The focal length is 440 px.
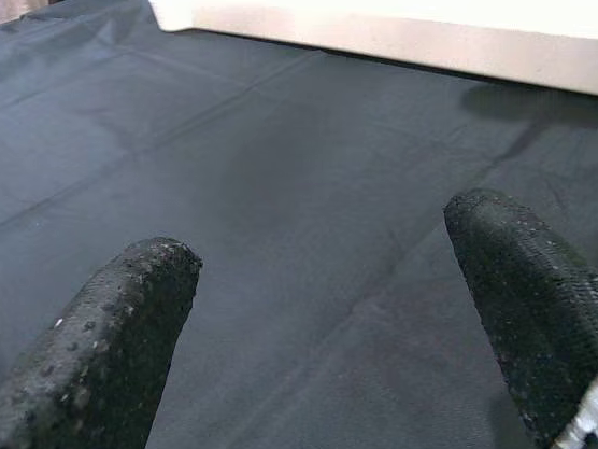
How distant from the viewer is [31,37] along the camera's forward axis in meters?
0.550

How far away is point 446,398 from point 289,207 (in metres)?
0.117

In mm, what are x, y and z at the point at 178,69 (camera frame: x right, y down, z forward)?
(-111, -142, 392)

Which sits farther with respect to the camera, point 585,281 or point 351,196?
point 351,196

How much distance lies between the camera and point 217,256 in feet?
0.682

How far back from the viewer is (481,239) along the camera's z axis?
8.8 cm

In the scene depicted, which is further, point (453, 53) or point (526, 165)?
point (453, 53)

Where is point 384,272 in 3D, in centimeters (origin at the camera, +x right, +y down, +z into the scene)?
(3.6, 2.1, 18.5)

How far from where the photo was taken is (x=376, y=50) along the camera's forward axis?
35.0 cm

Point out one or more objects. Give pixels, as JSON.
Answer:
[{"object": "tabletop", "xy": [435, 9]}]

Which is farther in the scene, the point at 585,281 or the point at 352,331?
the point at 352,331

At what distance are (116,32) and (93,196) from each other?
33.8 centimetres

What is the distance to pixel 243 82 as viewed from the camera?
0.347 meters

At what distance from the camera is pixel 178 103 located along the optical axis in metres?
0.338

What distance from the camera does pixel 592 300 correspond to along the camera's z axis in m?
0.063

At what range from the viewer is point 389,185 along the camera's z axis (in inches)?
8.87

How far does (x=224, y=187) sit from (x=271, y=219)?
4.3 centimetres

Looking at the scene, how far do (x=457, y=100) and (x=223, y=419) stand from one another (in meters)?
0.229
